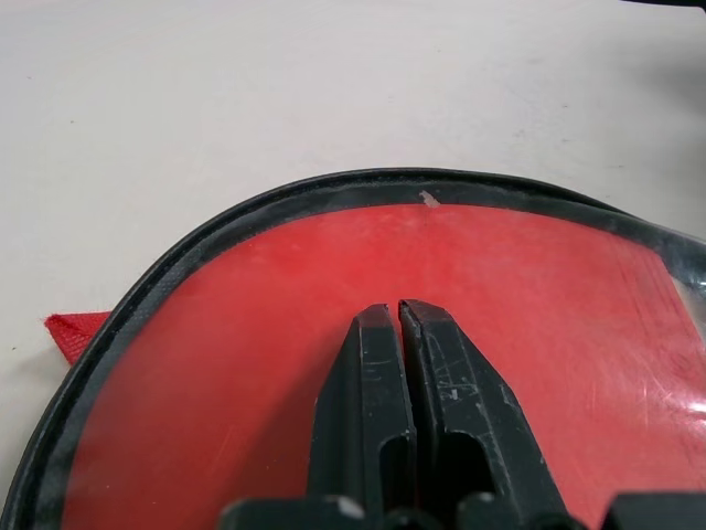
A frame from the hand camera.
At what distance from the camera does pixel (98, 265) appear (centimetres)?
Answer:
approx. 13.7 centimetres
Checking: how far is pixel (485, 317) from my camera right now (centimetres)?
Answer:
approx. 11.7 centimetres
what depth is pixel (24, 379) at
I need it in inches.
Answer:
approx. 4.2 inches
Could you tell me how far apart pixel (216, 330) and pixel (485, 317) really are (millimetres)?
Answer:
approx. 71 millimetres
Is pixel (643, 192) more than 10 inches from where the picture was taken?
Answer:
no
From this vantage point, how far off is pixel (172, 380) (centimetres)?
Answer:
approx. 10.2 centimetres
